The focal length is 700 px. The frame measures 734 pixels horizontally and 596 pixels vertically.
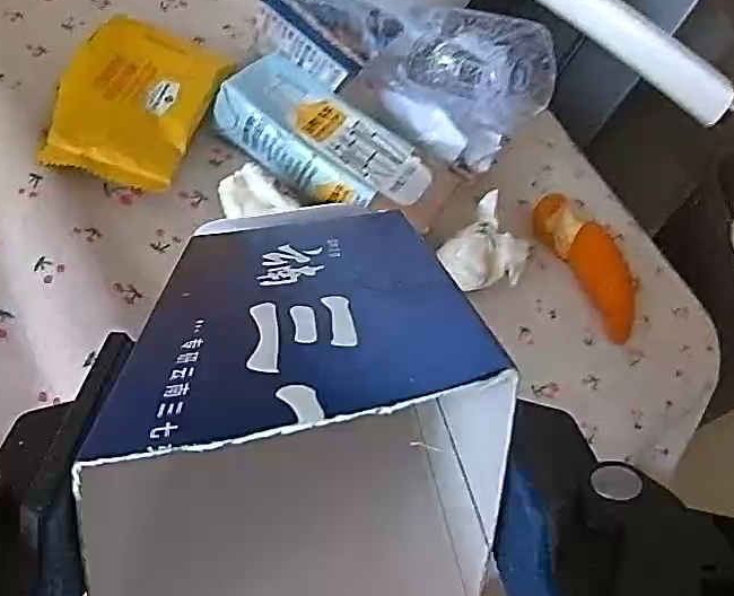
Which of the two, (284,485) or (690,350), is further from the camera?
(690,350)

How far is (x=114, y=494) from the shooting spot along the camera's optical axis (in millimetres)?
79

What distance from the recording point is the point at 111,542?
0.262 feet

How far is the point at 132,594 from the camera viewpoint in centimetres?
8.2

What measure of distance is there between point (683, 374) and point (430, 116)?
21.8 cm

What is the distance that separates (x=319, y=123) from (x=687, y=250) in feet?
1.54

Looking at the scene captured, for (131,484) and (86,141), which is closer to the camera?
(131,484)

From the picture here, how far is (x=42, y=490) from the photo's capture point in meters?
0.07

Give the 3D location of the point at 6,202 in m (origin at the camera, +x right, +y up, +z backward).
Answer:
(-0.149, 0.036, -0.259)

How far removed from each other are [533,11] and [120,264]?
0.52m

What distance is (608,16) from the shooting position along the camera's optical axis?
1.462 ft

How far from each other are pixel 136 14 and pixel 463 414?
356 mm

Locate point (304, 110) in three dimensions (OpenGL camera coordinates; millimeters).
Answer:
(-30, 91, -328)

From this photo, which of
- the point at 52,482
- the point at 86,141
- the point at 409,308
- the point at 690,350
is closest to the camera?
the point at 52,482

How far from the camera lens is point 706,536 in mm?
77

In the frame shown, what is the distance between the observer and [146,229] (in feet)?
0.93

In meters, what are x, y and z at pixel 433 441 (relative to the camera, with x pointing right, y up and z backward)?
(0.009, -0.019, -0.089)

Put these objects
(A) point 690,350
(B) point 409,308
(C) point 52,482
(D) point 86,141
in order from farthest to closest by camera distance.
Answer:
(A) point 690,350, (D) point 86,141, (B) point 409,308, (C) point 52,482

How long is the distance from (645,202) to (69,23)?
719mm

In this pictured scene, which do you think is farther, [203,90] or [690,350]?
[690,350]

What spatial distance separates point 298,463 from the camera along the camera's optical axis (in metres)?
0.08

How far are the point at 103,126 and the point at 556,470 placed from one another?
26.0cm

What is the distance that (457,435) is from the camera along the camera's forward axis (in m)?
0.09
